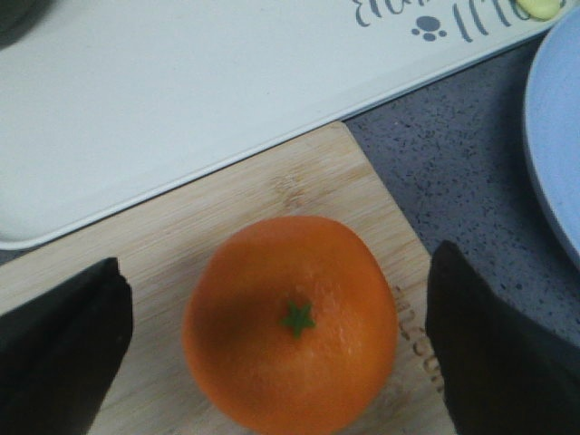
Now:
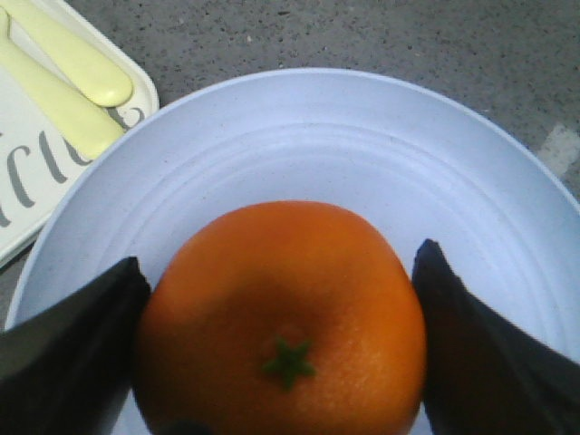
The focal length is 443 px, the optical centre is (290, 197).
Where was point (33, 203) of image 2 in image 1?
[487, 33]
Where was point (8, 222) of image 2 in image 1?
[471, 40]
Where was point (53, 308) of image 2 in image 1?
on the gripper
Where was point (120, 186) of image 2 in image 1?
out of view
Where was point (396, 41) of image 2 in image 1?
out of view
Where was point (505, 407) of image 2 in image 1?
on the gripper
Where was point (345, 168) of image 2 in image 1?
out of view
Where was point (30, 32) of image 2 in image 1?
out of view
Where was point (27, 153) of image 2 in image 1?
[482, 0]
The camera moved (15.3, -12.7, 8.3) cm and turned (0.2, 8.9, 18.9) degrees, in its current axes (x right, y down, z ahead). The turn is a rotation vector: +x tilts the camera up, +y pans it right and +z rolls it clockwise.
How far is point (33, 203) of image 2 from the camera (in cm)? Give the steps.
Match in image 1: (487, 33)
Lens distortion: small
Corrected for the turn = (487, 33) rotated by (-0.2, -8.9, -18.9) degrees = (351, 0)
Parallax in x = 351 - 33 = 318 px
Pixels from centre = 351 - 290 = 61 px
Depth = (focal length · move right - pixels from centre · move ahead) / parallax = (443 · 15.3 - 61 · 8.3) / 318 = (6777.9 - 506.3) / 318 = 6271.6 / 318 = 19.7 cm
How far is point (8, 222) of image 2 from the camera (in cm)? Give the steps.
Match in image 1: (471, 40)
Lens distortion: small
Corrected for the turn = (471, 40) rotated by (-0.2, -8.9, -18.9) degrees = (339, 11)
Parallax in x = 339 - 8 = 331 px
Pixels from centre = 339 - 290 = 49 px
Depth = (focal length · move right - pixels from centre · move ahead) / parallax = (443 · 15.3 - 49 · 8.3) / 331 = (6777.9 - 406.7) / 331 = 6371.2 / 331 = 19.2 cm
